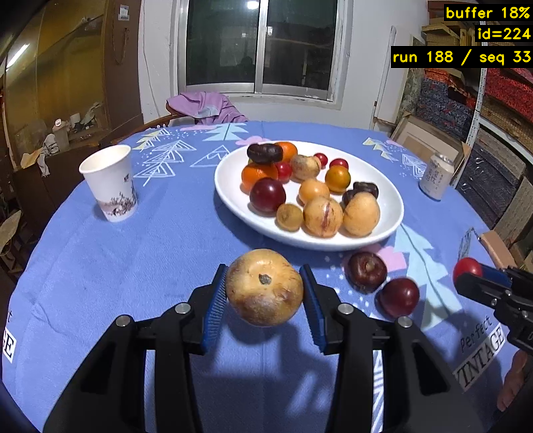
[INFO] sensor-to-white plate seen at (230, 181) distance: 27 cm
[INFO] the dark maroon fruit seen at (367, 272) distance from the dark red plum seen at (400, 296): 4 cm
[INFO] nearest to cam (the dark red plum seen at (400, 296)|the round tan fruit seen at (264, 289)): the round tan fruit
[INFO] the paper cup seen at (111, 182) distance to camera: 19 cm
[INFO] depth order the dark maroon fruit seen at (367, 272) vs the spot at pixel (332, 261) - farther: the spot at pixel (332, 261)
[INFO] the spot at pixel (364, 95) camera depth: 117 cm
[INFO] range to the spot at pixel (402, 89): 107 cm
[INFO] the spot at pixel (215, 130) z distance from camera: 47 cm
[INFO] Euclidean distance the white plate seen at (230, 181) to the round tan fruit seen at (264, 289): 20 cm
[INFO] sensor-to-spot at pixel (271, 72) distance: 116 cm
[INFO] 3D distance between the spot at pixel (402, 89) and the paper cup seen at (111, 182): 180 cm
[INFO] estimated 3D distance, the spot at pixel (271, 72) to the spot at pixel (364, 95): 69 cm
